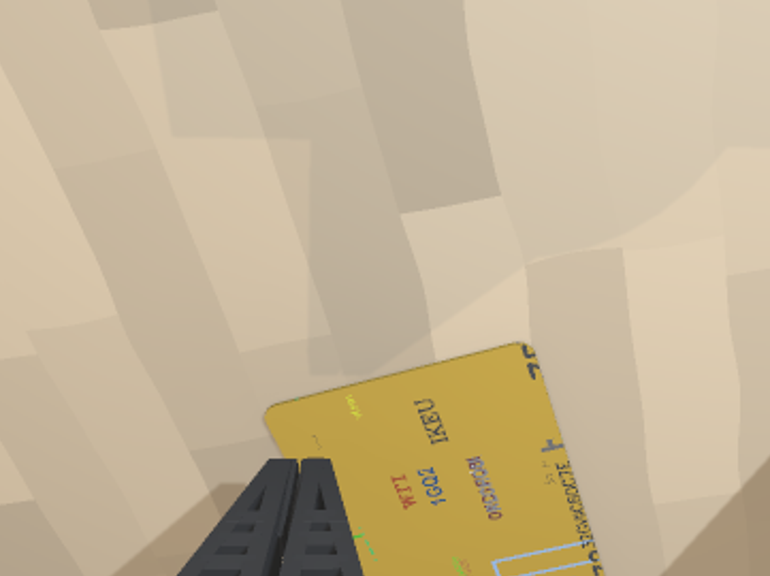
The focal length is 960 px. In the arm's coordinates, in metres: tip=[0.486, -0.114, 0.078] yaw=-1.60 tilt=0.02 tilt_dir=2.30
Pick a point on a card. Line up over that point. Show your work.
Card: at (459, 510)
Spot straight below the gripper: (312, 412)
Gap right in the picture ≈ 0.029 m
Gap up in the picture ≈ -0.025 m
Picture right, in the arm's axes = (cos(yaw), sin(yaw)) = (cos(-1.60), sin(-1.60)) = (-0.029, -1.000)
Picture up, in the arm's axes = (-sin(yaw), cos(yaw)) = (1.000, -0.029)
Move = gap right × picture right + gap up × picture up = 0.029 × (-0.029, -1.000) + (-0.025) × (1.000, -0.029) = (-0.026, -0.028) m
New position = tip + move = (0.486, -0.114) + (-0.026, -0.028) = (0.460, -0.142) m
Length of the move = √((-0.026)² + (-0.028)²) = 0.038 m
Lined up before the move (within 0.02 m)? 0.038 ≥ 0.02, so no
